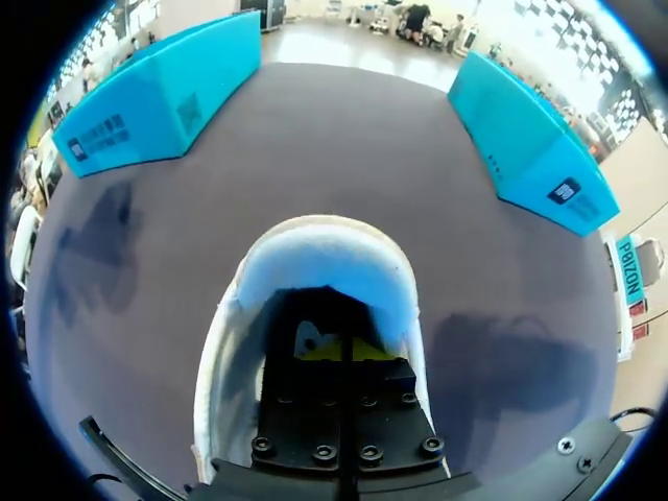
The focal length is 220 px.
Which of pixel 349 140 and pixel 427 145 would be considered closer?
pixel 349 140

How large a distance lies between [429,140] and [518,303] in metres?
0.239

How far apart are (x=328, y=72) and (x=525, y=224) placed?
432 millimetres

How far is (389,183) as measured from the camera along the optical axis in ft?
0.701

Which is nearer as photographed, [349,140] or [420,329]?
[420,329]

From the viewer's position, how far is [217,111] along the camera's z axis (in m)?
0.227

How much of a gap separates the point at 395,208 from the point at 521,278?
0.578ft

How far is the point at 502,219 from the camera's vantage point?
23.0cm

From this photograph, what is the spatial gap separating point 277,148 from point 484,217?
250mm

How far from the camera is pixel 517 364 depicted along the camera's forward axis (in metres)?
0.161

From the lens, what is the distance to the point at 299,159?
20.8 cm

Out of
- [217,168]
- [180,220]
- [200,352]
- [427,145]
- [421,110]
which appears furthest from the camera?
[421,110]

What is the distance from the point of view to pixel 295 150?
0.212m

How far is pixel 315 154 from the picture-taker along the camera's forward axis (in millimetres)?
213

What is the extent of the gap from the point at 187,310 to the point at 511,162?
38.8cm

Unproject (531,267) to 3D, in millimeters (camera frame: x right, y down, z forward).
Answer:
(237, 14, 212)

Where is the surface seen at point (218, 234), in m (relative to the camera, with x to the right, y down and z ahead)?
(-0.111, -0.019, 0.164)

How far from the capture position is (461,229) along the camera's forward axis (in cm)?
20.8

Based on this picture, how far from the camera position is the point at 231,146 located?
0.203 m

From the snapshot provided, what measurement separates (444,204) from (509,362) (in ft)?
0.609

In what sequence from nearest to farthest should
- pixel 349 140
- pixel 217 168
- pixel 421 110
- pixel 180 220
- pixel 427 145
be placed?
pixel 180 220, pixel 217 168, pixel 349 140, pixel 427 145, pixel 421 110

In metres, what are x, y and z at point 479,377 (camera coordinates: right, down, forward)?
(0.119, 0.110, 0.153)

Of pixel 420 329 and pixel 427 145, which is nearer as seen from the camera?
pixel 420 329
